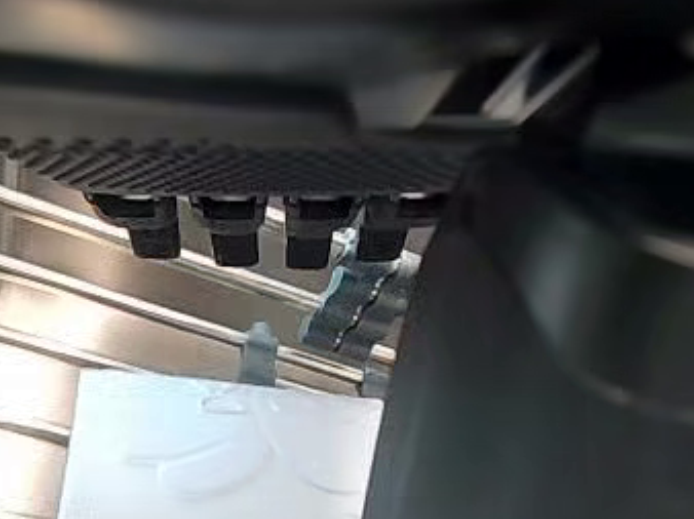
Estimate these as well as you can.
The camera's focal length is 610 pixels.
Let me know the depth of point (x=458, y=483). Roughly is fine. Spell it out.
Two inches.
Depth reading at point (x=465, y=497)? Roughly is fine. Spell it out.
Two inches.
From where this photo was taken, how far away is point (x=405, y=433)? Roughly is fine. Spell it out.
Two inches.
How far back from the lens is point (x=594, y=23)? Roughly is fine. Spell it out.
Two inches.
